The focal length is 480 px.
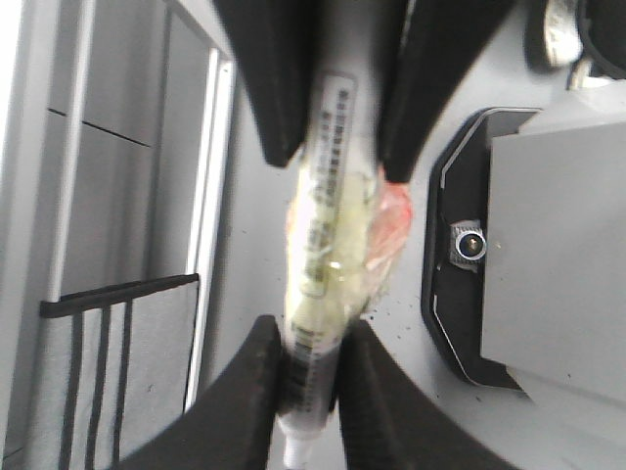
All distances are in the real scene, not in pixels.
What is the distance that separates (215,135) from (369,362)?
1.954 ft

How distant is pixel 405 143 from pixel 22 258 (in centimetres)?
30.0

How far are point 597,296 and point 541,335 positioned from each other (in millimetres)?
120

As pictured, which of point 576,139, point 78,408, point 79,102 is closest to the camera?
point 79,102

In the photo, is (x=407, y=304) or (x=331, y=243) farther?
(x=407, y=304)

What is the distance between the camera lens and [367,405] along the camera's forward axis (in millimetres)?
81

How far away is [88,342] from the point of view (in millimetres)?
398

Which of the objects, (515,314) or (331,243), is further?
(515,314)

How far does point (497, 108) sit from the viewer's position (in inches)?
35.42

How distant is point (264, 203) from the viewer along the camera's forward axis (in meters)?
1.05

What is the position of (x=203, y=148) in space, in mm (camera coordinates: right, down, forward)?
(-142, -87, 626)

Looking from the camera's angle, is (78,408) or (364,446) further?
(78,408)

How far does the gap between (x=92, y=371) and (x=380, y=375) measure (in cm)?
38.9

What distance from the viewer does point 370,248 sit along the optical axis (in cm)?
9.5

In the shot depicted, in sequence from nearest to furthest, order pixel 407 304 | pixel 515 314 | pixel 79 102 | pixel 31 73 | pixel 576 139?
pixel 31 73, pixel 79 102, pixel 576 139, pixel 515 314, pixel 407 304

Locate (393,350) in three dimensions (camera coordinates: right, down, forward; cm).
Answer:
(16.7, 28.1, 101.0)

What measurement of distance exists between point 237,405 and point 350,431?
29mm

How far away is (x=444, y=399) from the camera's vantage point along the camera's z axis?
99.4 centimetres

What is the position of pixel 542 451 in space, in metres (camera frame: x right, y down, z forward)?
(0.454, 0.469, 0.967)

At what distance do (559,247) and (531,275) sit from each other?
7.2cm

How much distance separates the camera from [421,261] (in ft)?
3.31

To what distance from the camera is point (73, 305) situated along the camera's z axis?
0.38 m

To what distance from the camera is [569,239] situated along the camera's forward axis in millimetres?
611
